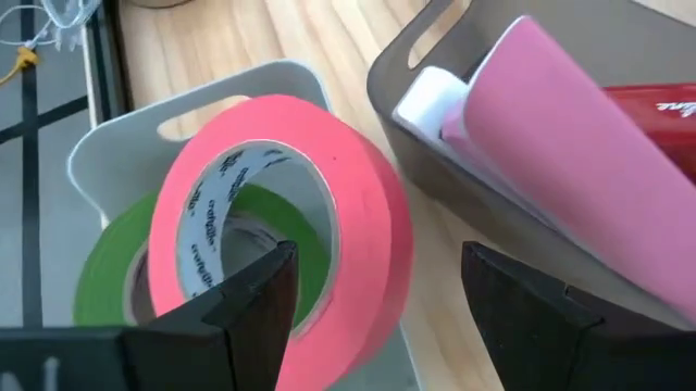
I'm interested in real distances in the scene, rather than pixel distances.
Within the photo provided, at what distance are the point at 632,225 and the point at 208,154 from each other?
0.152 meters

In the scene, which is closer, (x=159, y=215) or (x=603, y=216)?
(x=603, y=216)

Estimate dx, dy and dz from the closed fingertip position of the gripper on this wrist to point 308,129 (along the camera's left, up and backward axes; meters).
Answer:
(0.026, 0.044, -0.018)

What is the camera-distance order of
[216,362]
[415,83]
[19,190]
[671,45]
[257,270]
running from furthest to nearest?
1. [19,190]
2. [671,45]
3. [415,83]
4. [257,270]
5. [216,362]

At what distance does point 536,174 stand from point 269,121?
0.312 ft

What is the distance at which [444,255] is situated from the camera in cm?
21.1

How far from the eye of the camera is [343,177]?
11.9 centimetres

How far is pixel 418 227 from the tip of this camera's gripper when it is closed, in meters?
0.113

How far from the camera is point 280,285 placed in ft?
0.277

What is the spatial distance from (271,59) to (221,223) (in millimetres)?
163

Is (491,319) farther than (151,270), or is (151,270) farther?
(151,270)

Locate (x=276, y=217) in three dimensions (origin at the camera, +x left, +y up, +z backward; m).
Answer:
(0.039, -0.010, -0.186)

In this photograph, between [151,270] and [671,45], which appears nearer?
[151,270]

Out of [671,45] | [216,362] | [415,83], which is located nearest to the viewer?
[216,362]

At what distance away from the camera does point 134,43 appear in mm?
310

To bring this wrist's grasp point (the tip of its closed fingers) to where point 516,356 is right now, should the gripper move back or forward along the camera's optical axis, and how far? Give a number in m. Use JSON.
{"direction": "back", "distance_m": 0.031}

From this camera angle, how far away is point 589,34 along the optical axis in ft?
0.661

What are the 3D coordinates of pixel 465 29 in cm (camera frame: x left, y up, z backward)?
(-6.9, 10.1, -20.9)

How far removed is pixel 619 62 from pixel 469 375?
198mm

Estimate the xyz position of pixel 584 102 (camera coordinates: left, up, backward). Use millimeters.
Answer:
(-57, 24, -86)

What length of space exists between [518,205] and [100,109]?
0.304 m

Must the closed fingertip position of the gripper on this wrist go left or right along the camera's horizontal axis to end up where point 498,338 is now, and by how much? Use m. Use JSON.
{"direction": "right", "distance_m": 0.026}

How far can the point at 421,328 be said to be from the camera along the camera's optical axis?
0.200 m

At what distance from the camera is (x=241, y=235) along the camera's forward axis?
0.194m

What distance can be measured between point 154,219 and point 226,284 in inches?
4.05

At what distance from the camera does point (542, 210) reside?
107mm

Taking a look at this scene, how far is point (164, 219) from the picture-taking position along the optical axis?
6.11 inches
